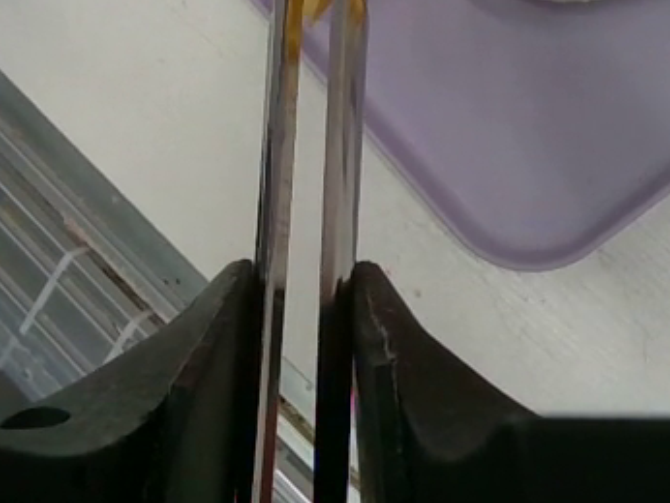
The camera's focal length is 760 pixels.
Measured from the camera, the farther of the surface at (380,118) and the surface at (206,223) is the surface at (206,223).
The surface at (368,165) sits 313 millimetres from the camera.
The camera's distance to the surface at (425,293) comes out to 317 millimetres.
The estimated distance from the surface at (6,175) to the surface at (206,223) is 132 millimetres.
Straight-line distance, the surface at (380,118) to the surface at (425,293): 74 millimetres.
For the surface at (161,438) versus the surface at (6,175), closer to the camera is the surface at (161,438).
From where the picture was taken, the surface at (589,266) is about 288 millimetres away.
